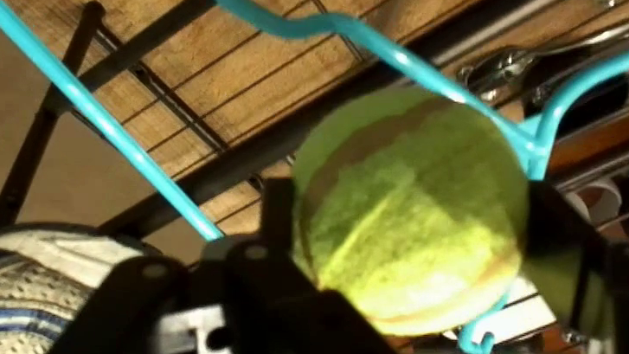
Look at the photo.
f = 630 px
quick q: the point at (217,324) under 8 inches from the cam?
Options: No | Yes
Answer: Yes
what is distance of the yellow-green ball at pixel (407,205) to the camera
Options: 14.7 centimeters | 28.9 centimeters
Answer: 14.7 centimeters
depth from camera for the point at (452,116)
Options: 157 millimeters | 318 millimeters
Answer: 157 millimeters
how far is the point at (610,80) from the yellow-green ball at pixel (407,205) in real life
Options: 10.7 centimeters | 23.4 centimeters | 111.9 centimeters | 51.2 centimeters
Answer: 51.2 centimeters
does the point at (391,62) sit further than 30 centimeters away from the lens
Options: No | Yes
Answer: No
